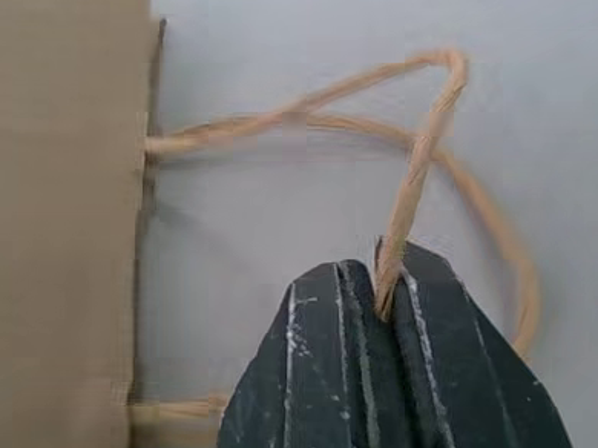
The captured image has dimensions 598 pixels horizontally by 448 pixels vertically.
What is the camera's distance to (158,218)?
0.146 metres

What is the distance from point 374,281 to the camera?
79 millimetres

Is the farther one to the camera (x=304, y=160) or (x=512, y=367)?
(x=304, y=160)

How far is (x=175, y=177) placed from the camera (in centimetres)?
15.3

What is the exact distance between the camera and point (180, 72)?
0.178 m

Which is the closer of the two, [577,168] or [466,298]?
[466,298]

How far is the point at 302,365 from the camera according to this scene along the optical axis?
6.5cm

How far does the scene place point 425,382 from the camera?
0.062 metres

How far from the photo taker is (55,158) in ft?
0.452

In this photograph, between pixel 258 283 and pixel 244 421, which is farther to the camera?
pixel 258 283

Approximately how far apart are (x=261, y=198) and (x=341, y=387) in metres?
0.089

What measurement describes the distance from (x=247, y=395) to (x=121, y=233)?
0.252ft

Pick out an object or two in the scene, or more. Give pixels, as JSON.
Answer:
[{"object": "bag handle", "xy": [419, 180]}]

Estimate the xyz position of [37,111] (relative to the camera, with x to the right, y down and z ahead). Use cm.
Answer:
(-6.2, -2.7, 14.4)

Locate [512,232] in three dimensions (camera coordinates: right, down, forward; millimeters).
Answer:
(49, 2, 139)

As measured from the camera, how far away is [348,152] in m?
0.154

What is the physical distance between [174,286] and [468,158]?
0.078m

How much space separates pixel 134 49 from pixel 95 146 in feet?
0.111
